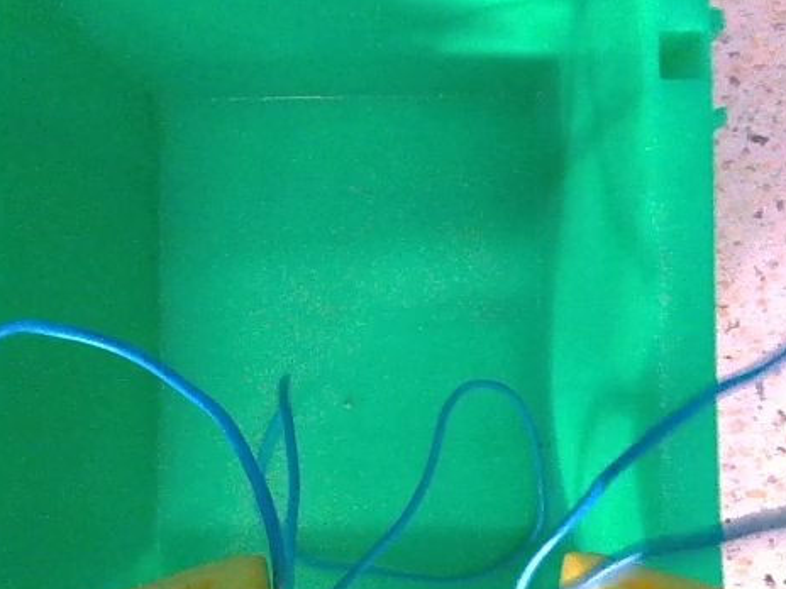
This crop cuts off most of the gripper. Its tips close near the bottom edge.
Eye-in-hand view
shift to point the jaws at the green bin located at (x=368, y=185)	left: 11 mm; up: 33 mm
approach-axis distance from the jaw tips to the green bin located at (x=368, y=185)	102 mm
